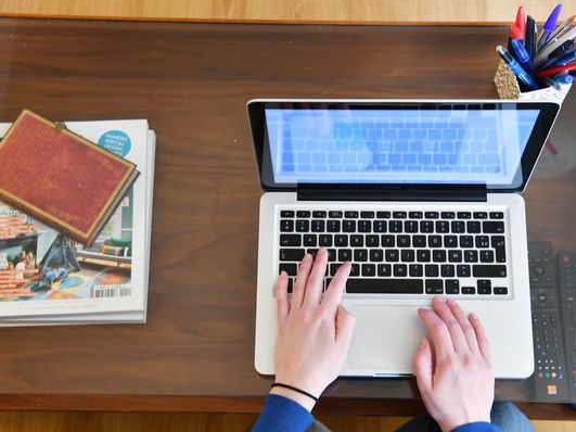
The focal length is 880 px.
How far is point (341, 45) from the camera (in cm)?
116.8
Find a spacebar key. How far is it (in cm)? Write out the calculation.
Position in the image: (383, 286)
Opposite edges: (346, 284), (422, 286)
Apparent size = sqrt((422 - 346)**2 + (286 - 284)**2) = 76 px
True size ~ 9.1 cm
Depth = focal length * true size / apparent size = 880 * 9.1 / 76 = 105.4 cm
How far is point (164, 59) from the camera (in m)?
1.164
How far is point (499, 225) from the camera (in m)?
1.071
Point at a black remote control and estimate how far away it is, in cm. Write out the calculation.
Position in the image: (546, 327)
Opposite edges: (539, 242), (552, 401)
Apparent size = sqrt((552 - 539)**2 + (401 - 242)**2) = 160 px
True size ~ 19.0 cm
Depth = focal length * true size / apparent size = 880 * 19.0 / 160 = 104.5 cm
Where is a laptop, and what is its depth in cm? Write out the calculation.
Position in the image: (401, 216)
Opposite edges: (258, 164), (527, 266)
Apparent size = sqrt((527 - 258)**2 + (266 - 164)**2) = 288 px
True size ~ 34.3 cm
Depth = focal length * true size / apparent size = 880 * 34.3 / 288 = 104.8 cm
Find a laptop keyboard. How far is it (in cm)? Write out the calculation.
Position in the image: (402, 249)
Opposite edges: (281, 240), (504, 257)
Apparent size = sqrt((504 - 281)**2 + (257 - 240)**2) = 224 px
True size ~ 27.1 cm
Depth = focal length * true size / apparent size = 880 * 27.1 / 224 = 106.5 cm
